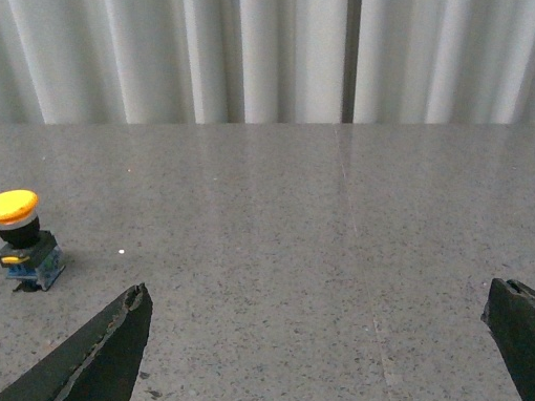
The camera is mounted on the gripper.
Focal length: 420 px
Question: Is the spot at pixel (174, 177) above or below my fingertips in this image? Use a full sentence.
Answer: The spot at pixel (174, 177) appears above the fingertips in the image.

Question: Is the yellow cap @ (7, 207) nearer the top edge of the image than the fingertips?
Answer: Yes.

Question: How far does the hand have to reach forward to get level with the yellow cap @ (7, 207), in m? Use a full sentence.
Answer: The gripper's remaining advance to be level with the yellow cap @ (7, 207) is 0.180 m.

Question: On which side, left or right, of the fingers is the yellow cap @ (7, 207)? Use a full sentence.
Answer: Relative to the gripper, the yellow cap @ (7, 207) is on the left.

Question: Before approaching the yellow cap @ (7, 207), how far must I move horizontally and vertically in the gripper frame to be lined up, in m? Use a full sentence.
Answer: It's 0.200 m left and 0.084 m down in the gripper's frame.

